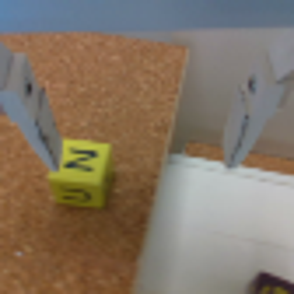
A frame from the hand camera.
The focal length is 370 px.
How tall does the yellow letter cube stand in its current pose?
35 mm
